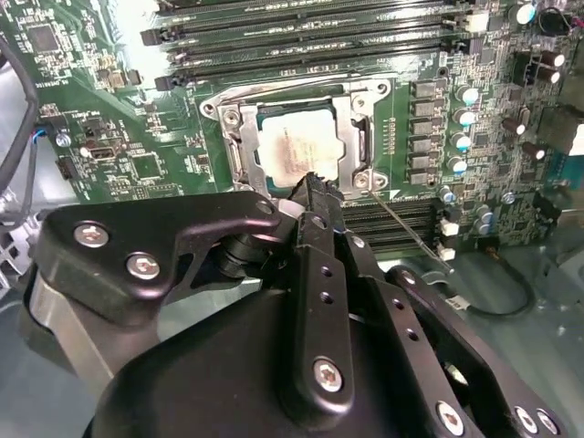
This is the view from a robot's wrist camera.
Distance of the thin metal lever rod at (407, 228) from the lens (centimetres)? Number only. 23.4
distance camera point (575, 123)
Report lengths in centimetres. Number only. 17.7
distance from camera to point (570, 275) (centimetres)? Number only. 19.1
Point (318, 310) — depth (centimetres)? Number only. 7.7
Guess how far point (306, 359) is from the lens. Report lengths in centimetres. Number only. 6.3
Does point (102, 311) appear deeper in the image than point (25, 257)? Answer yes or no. no
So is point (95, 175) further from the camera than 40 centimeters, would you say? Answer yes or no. no
